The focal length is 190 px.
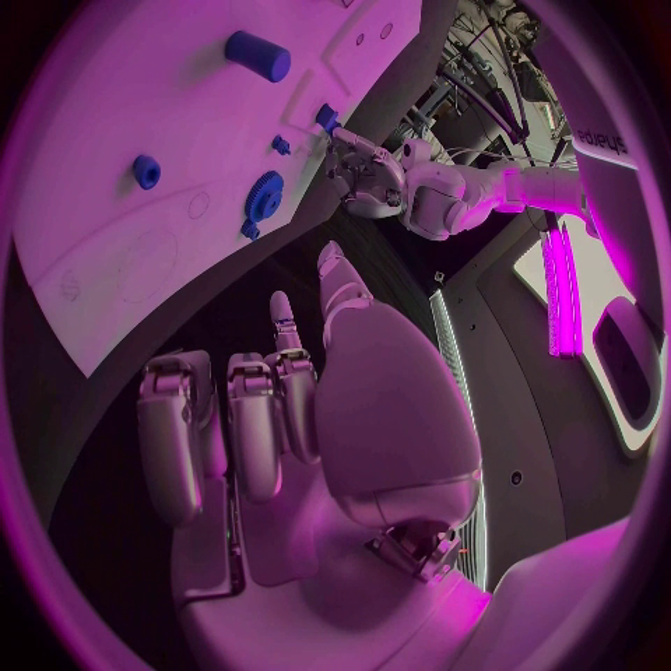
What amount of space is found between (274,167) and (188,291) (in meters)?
0.172

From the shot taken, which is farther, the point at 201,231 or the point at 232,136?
the point at 201,231

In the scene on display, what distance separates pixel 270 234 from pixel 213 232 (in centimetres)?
18.9

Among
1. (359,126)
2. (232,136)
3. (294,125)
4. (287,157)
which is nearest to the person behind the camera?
(232,136)

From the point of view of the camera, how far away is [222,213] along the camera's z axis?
6.62 inches

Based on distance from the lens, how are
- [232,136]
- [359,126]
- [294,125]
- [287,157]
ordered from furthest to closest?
[359,126], [287,157], [294,125], [232,136]

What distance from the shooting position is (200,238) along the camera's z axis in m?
0.161

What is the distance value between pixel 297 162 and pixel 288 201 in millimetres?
81

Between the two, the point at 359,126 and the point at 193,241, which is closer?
the point at 193,241

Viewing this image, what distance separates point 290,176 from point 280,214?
0.079 metres

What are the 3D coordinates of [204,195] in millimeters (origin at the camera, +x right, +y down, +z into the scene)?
(-110, -98, 127)

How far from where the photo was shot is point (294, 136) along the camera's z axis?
173 mm

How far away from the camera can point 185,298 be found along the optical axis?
21.2 cm

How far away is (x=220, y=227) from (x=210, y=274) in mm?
86

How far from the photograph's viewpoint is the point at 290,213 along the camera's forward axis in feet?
1.140

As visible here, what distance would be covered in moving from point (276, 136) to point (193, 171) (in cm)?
9.6

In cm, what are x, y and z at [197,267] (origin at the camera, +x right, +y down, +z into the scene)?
(-15.7, -6.4, 18.7)

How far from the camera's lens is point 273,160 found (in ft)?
0.585

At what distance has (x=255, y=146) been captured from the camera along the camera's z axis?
0.138 meters

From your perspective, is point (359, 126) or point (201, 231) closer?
point (201, 231)

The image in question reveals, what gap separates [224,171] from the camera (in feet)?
0.422

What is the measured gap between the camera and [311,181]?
0.327 m

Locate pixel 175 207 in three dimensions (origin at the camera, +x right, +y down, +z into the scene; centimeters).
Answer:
(-12.1, -8.0, 10.6)
